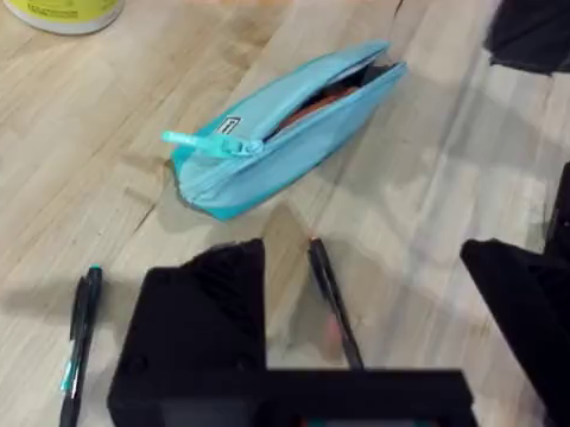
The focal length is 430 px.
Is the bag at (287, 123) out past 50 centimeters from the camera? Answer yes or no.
no
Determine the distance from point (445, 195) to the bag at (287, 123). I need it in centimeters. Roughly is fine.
23 centimeters
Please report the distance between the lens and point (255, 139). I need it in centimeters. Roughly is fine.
Maybe 30 centimeters.
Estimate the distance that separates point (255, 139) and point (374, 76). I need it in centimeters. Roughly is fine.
Estimated: 17 centimeters.
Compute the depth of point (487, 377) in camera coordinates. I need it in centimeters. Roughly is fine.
42 centimeters, roughly.
